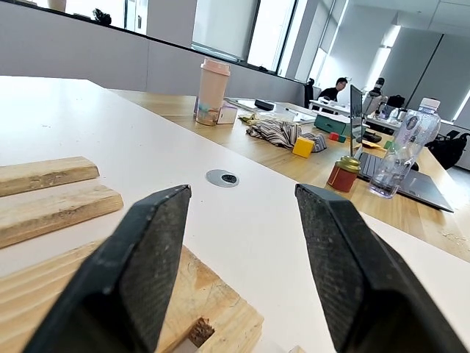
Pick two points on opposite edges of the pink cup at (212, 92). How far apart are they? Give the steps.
Actual size ~ 7.3 cm
Opposite edges: (199, 89), (223, 95)
Size in pixels = sqrt((223 - 199)**2 + (95 - 89)**2) = 25 px
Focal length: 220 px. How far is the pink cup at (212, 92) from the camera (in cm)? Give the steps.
Distance = focal length * actual size / size in pixels = 220 * 7.3 / 25 = 64.2 cm
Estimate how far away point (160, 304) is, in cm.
7.2
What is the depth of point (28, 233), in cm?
19.4
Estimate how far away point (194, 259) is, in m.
0.185
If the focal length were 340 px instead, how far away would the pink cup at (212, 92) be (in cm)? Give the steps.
Distance = focal length * actual size / size in pixels = 340 * 7.3 / 25 = 99.3 cm
